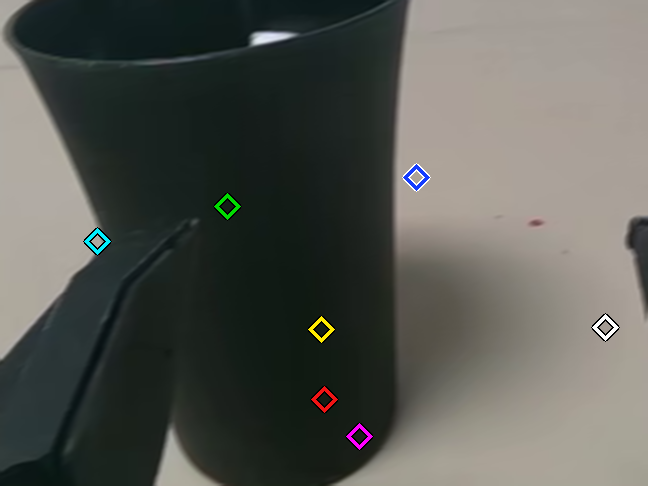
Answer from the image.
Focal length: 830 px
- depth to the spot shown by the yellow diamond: 18.4 cm
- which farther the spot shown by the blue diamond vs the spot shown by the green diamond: the spot shown by the blue diamond
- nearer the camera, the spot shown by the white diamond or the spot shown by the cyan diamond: the spot shown by the white diamond
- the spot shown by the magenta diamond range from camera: 20.8 cm
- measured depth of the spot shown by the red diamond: 19.5 cm
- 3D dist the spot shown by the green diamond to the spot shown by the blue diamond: 18.6 cm
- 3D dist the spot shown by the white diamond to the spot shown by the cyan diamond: 18.6 cm
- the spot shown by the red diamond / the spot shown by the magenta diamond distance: 2.0 cm
